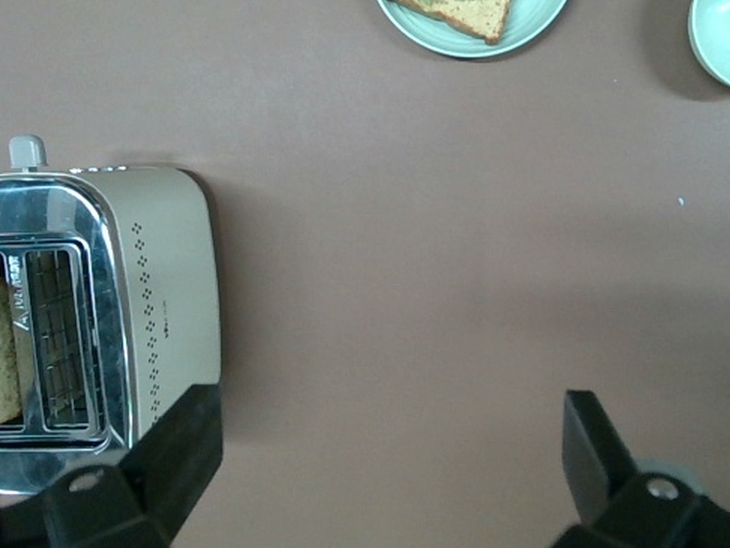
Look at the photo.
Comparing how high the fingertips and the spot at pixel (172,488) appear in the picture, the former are higher.
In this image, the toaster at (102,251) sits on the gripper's left.
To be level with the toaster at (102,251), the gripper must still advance 0.266 m.
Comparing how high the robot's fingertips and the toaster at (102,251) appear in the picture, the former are lower.
